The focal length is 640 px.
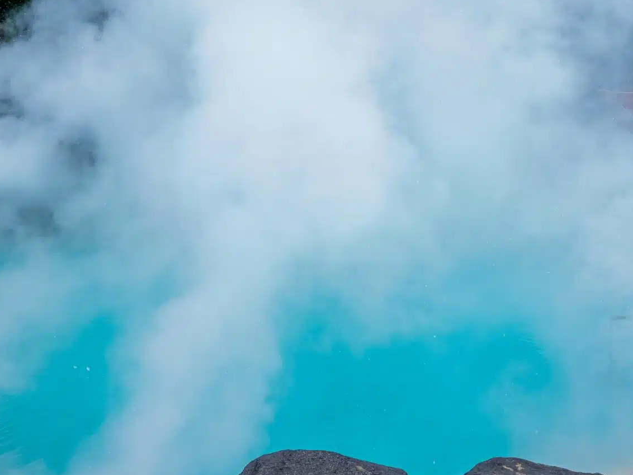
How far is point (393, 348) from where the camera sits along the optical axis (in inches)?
159

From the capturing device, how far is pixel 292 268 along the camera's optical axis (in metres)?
4.44

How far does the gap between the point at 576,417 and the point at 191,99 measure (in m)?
3.52

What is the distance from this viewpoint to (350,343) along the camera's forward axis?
159 inches

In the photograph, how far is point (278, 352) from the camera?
12.8 feet

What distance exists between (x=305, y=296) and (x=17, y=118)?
13.9 ft

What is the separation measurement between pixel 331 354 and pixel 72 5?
5062 millimetres

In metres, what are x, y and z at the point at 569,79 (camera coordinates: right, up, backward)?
(2.38, 1.48, -5.91)

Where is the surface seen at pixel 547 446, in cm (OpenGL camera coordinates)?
(119, -107, -337)

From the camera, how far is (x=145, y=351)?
13.1 feet

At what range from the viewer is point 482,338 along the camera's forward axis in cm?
421

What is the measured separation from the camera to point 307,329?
410cm

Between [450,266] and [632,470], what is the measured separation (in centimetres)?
196

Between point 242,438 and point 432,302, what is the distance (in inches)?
66.9

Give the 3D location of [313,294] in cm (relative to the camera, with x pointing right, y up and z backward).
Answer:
(-2, -37, -433)

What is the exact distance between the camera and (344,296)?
4354 millimetres

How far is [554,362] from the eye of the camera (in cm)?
405
